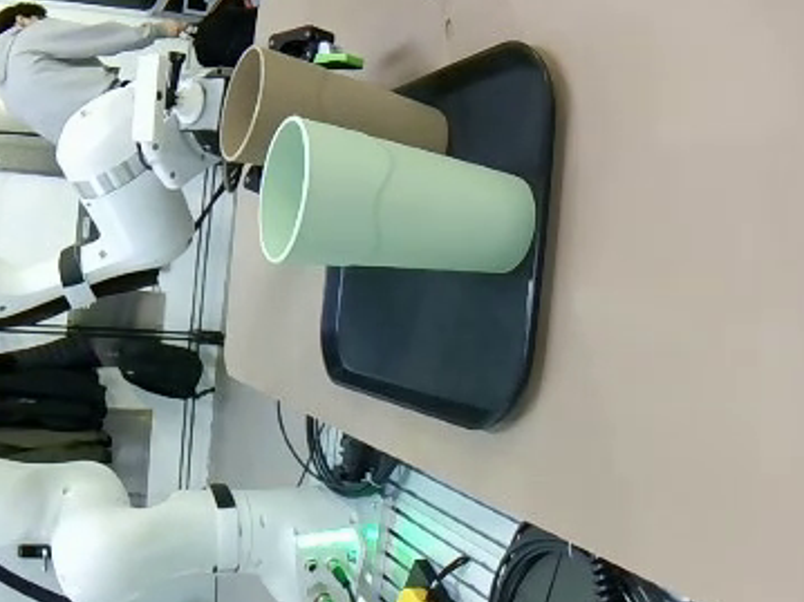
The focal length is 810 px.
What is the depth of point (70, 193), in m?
4.086
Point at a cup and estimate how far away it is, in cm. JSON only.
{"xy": [348, 195], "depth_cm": 43.3}
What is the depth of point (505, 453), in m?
0.524
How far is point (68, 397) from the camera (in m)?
3.944
